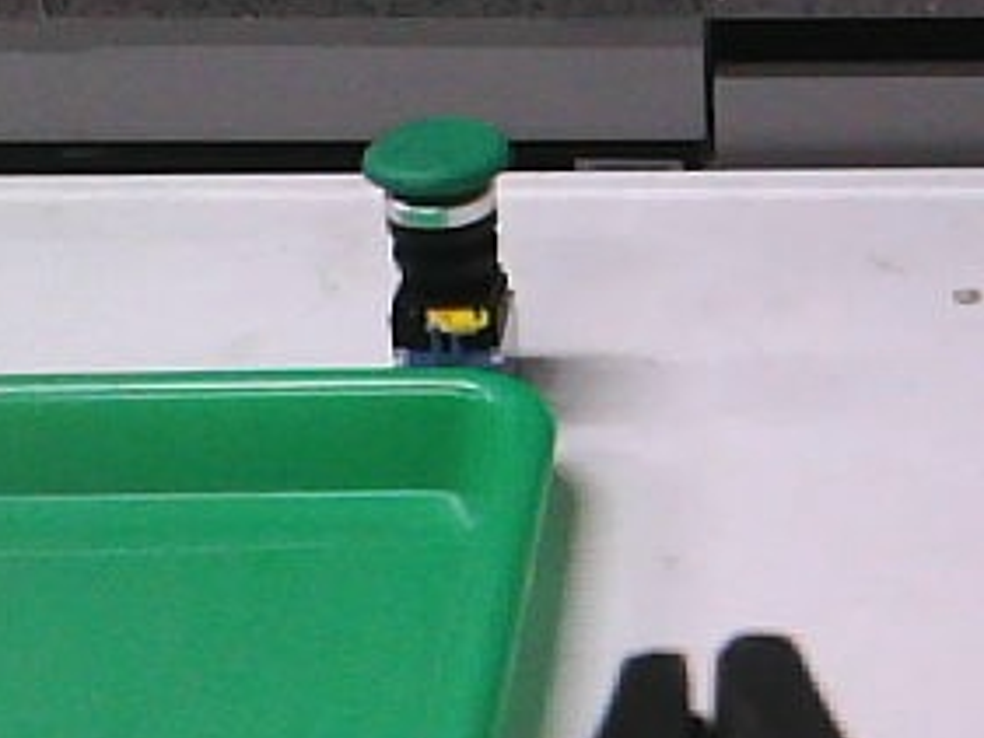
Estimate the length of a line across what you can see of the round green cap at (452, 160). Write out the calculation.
Real size ≈ 3.6 cm
Edge pixels: (365, 160), (509, 160)
Size in pixels = 509 - 365 = 144 px
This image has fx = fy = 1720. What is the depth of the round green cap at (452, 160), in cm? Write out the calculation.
Distance = focal length · real size / size in pixels = 1720 · 3.6 / 144 = 43.0 cm
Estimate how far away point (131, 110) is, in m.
0.619
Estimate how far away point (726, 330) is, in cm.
51.0
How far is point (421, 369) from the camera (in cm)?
44.5
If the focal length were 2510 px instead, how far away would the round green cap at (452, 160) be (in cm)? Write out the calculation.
Distance = focal length · real size / size in pixels = 2510 · 3.6 / 144 = 62.8 cm
